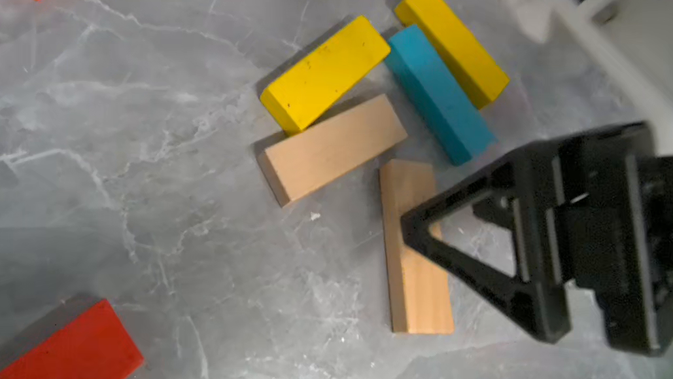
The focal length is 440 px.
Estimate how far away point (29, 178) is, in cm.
19.5
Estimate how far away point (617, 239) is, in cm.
13.5
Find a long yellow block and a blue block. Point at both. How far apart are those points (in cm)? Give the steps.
Long yellow block: at (305, 91), depth ≈ 24.8 cm
Blue block: at (453, 119), depth ≈ 28.2 cm
Difference in the image plane ≈ 9.7 cm
Depth difference = 28.2 − 24.8 = 3.4 cm
Straight-line distance = √(difference in the image plane² + depth difference²) = √(9.7² + 3.4²) = 10.3 cm
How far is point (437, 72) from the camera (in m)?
0.29
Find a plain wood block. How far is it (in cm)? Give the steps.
Location: (314, 157)
Edges: (319, 122), (345, 173)
Span in the image = √((345 − 319)² + (173 − 122)²) = 57 px
Actual span ≈ 3.0 cm
Depth = focal length × actual span ÷ span in the image = 440 × 3.0 ÷ 57 = 23.2 cm
